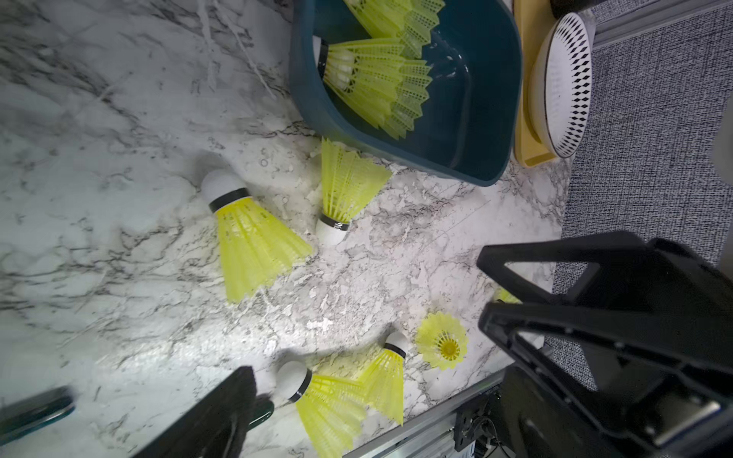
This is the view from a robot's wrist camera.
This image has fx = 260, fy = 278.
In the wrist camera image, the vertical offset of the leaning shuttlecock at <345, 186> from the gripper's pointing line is 29 millimetres up.
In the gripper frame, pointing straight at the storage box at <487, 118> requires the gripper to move up.
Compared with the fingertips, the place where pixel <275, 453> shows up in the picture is lower.
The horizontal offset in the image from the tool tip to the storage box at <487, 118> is 136 millimetres to the right.
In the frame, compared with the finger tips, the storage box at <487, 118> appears higher.
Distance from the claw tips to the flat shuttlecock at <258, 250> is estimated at 102 millimetres.
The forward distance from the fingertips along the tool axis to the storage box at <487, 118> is 267 millimetres.
